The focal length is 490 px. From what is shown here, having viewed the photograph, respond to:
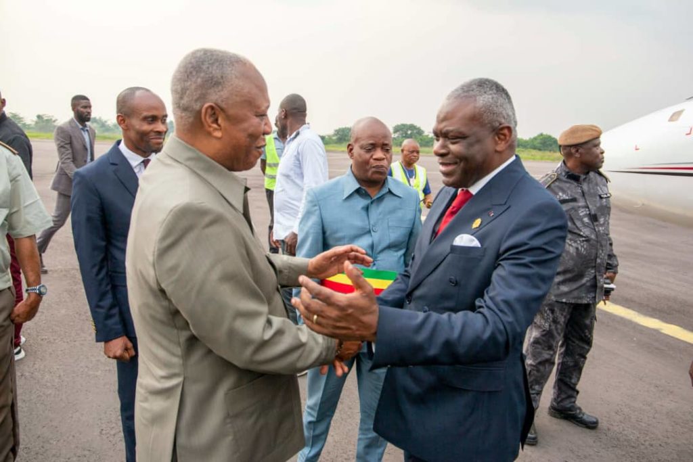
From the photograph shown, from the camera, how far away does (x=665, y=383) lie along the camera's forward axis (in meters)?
4.22

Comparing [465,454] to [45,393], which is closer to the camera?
[465,454]

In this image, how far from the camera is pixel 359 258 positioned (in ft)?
7.45

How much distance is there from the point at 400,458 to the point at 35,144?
3589cm

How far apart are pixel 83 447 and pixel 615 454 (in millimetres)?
3514

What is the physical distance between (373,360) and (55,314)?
4853 mm

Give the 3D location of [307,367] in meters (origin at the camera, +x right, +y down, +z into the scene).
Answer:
(-0.13, 0.46, 1.62)

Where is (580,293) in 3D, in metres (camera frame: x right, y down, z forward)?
(1.69, 0.45, 3.50)

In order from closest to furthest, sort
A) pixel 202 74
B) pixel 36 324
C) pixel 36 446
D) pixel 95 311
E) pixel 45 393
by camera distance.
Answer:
pixel 202 74, pixel 95 311, pixel 36 446, pixel 45 393, pixel 36 324

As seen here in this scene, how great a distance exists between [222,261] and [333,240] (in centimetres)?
141

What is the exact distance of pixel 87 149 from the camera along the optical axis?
715cm

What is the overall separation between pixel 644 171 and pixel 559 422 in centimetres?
359

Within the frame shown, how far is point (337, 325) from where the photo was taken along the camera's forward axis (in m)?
1.50

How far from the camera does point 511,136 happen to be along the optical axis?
180 cm

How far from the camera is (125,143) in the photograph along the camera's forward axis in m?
2.76

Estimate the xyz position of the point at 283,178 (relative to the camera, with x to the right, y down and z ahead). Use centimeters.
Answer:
(-62, -52, 482)

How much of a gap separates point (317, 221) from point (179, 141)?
4.25ft

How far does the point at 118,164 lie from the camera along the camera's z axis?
102 inches

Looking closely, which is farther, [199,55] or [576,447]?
[576,447]

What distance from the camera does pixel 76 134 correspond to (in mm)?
7035

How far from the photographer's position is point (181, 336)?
154cm

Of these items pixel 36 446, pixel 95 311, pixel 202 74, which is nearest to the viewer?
pixel 202 74

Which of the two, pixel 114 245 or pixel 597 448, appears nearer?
pixel 114 245
